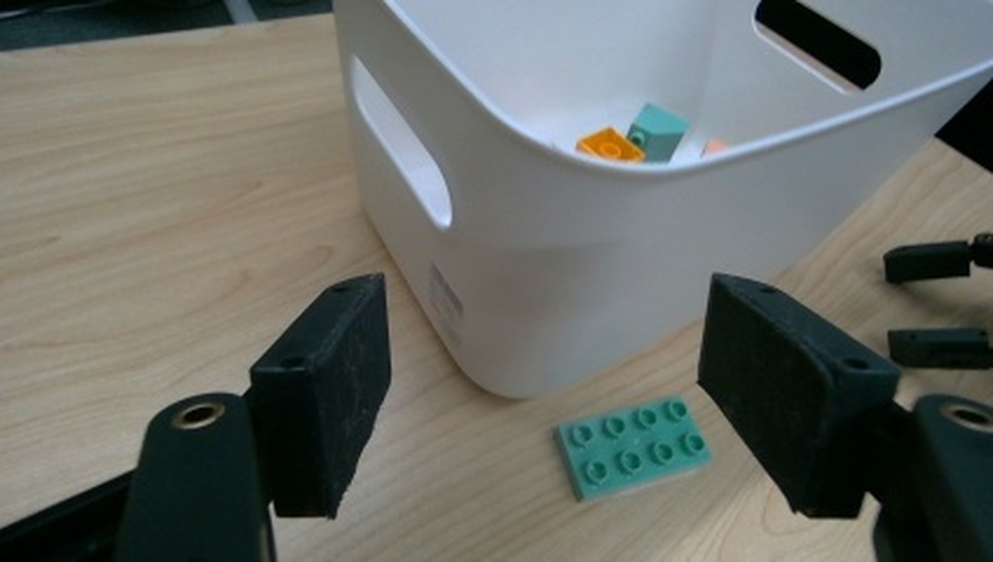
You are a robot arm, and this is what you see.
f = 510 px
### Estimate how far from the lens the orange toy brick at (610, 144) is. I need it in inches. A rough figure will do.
About 13 inches

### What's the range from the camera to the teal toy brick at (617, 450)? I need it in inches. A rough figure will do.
About 9 inches

